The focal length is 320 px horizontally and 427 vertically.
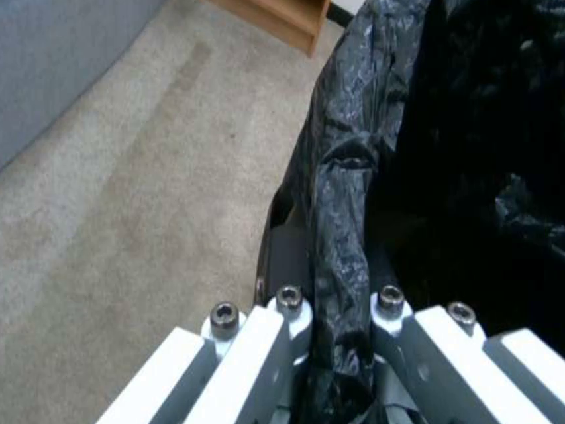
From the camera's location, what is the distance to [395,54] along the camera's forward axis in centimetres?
10.9

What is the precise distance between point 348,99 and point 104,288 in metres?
0.47

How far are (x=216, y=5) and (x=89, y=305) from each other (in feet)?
2.72

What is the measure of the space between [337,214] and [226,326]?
1.52 inches

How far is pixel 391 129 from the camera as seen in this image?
0.11 m

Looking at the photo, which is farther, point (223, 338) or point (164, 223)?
point (164, 223)

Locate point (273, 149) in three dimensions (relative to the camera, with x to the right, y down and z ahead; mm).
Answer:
(-20, -109, 764)

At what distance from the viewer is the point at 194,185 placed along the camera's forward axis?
2.047 feet

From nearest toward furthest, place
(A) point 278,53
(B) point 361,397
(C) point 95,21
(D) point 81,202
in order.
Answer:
(B) point 361,397
(D) point 81,202
(C) point 95,21
(A) point 278,53

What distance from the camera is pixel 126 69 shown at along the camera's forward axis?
28.50 inches

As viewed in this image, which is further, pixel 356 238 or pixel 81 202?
pixel 81 202

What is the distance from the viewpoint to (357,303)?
8.3 centimetres

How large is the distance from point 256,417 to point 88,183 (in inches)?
22.77

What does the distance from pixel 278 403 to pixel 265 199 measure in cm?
58.7

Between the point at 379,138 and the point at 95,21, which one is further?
the point at 95,21

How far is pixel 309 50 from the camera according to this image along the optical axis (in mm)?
1068

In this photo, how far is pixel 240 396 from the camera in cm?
6.3

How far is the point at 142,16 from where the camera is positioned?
78.9 centimetres

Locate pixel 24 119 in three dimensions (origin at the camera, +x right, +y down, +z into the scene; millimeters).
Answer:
(-396, -106, 505)

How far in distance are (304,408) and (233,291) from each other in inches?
18.08

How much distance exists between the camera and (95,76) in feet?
2.14

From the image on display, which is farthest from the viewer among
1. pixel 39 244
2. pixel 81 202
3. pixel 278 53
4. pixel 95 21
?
pixel 278 53

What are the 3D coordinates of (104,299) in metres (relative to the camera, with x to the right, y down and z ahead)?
(-0.251, 0.093, 0.461)
